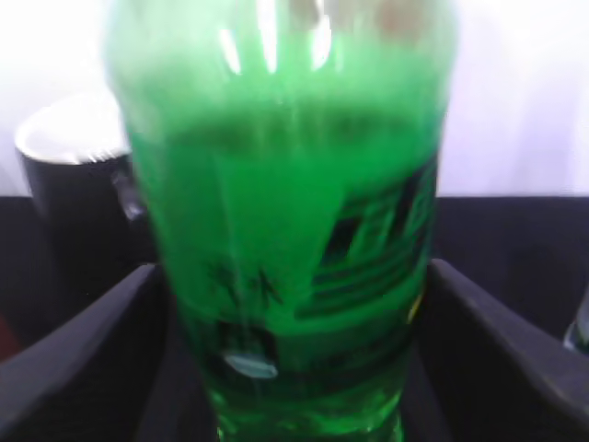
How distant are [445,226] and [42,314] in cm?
28.7

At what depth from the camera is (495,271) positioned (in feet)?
0.993

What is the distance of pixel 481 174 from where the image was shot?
39.0 centimetres

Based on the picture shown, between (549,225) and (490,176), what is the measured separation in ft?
0.222

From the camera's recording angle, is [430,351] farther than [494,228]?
No

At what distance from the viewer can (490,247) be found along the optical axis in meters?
0.323

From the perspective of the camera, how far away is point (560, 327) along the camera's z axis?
261 millimetres

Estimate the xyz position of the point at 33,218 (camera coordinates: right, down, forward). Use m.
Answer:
(-0.225, 0.012, 0.390)

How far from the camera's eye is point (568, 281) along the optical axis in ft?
0.956

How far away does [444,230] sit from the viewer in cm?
34.1

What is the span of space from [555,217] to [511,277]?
0.086 metres

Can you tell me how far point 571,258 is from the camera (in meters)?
0.308

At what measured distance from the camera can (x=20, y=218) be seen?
39.1cm

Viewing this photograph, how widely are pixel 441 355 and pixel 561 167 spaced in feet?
1.129

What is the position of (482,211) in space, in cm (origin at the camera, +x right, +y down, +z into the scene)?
(14.8, 0.6, 36.1)

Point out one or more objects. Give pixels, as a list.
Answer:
- bottle [286,231]

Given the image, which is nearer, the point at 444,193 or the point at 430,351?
the point at 430,351

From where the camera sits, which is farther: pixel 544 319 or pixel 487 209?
pixel 487 209
